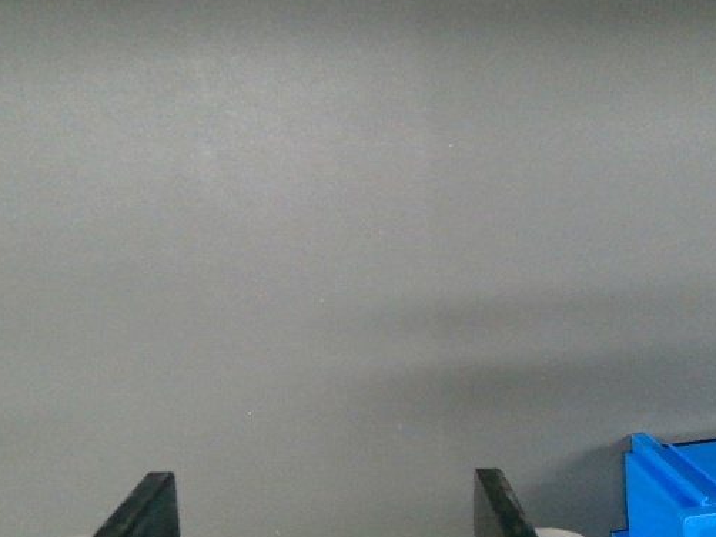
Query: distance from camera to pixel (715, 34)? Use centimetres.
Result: About 52.2 cm.
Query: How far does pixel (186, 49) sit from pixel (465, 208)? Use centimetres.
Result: About 30.4 cm.
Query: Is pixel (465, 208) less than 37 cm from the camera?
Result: Nope
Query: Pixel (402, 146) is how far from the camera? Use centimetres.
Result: 53.8 cm from the camera.
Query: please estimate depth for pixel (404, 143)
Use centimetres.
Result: It's roughly 53.8 cm from the lens.
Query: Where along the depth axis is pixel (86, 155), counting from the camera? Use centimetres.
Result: It's about 54.1 cm away.
